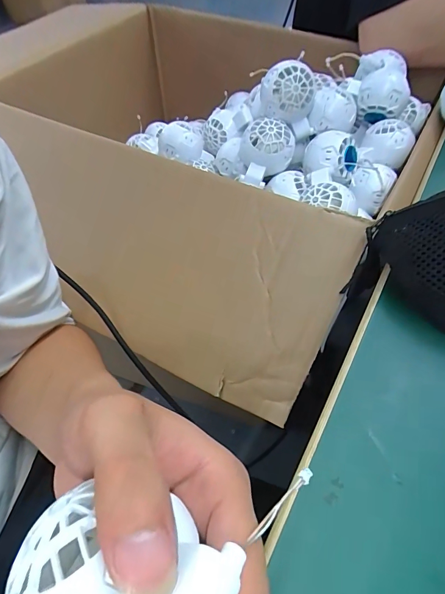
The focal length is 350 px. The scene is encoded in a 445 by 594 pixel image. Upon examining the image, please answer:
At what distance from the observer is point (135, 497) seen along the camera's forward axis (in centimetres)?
10.4

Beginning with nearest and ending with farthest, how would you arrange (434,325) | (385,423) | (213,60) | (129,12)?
1. (385,423)
2. (434,325)
3. (129,12)
4. (213,60)

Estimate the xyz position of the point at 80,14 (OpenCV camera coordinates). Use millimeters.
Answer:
(-283, -562, 705)

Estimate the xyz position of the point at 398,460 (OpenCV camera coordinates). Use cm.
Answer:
(9.9, 9.1, 19.8)

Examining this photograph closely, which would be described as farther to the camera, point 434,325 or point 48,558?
point 434,325

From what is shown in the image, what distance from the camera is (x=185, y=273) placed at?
47.7 centimetres

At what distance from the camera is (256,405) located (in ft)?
1.04

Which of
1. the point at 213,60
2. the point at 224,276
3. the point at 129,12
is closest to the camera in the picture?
the point at 224,276

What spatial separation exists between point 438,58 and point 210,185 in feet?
1.48

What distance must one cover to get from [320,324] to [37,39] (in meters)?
0.89

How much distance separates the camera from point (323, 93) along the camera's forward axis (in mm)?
422

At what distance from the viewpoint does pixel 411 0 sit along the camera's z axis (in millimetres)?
457

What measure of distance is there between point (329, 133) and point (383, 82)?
11.7 cm

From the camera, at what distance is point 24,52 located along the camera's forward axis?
2.571 feet

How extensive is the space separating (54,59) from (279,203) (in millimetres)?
743

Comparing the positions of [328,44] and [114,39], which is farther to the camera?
[114,39]

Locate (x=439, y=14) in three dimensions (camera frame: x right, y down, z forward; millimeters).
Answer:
(302, -392, 492)

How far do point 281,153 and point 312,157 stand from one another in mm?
42

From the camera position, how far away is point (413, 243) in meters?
0.26

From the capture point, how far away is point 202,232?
41.1cm

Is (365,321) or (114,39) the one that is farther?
(114,39)

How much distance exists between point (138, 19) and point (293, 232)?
1.879 feet

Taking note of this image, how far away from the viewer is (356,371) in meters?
0.23
